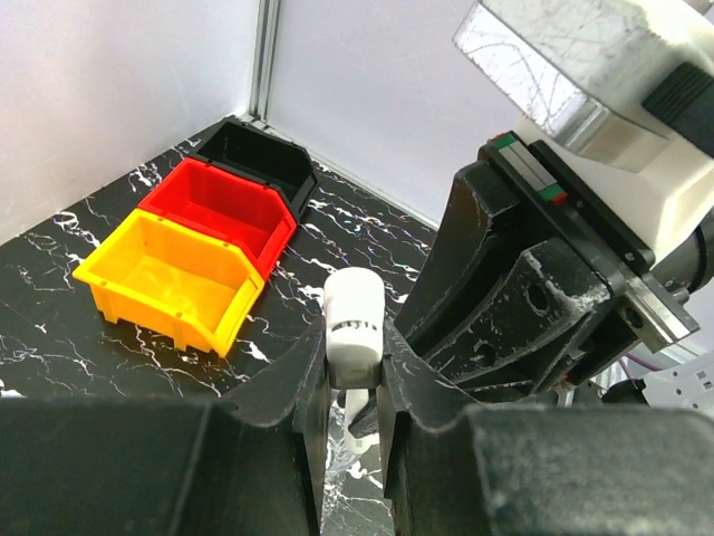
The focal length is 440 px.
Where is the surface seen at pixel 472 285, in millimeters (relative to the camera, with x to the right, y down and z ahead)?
(39, 5, 149)

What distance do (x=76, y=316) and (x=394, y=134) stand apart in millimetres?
577

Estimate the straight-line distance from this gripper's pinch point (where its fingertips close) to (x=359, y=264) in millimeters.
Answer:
540

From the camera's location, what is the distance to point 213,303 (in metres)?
0.573

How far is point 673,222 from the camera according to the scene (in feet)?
0.339

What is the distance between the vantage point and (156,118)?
0.669 m

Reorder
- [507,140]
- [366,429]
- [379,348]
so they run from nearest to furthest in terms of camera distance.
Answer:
1. [379,348]
2. [507,140]
3. [366,429]

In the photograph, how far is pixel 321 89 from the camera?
0.807 m

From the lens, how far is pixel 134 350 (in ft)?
1.673

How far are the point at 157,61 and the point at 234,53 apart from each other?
17.5 centimetres

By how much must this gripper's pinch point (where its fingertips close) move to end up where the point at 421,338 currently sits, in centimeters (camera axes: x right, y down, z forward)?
(2.6, 0.7, 2.0)

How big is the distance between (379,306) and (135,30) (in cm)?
61.9

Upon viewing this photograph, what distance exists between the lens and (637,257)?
0.372 feet

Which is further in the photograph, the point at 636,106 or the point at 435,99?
the point at 435,99

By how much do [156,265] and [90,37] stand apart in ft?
0.922

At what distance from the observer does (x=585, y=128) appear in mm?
78

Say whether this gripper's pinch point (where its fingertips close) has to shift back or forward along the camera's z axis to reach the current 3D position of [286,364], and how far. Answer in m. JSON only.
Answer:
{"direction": "back", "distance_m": 0.051}

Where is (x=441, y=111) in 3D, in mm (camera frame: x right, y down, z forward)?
(139, -270, 729)

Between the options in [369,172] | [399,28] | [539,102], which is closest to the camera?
[539,102]

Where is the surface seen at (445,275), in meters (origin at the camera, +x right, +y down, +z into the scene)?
(0.031, 0.001, 0.155)

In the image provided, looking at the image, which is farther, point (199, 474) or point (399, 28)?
point (399, 28)

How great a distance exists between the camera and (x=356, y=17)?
698 millimetres

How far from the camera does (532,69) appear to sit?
0.084 m

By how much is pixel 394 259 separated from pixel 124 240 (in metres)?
0.393

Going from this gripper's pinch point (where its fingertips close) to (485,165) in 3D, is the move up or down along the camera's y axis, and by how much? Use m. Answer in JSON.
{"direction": "up", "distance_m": 0.053}

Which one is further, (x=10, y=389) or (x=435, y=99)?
(x=435, y=99)

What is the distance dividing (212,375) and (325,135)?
1.765ft
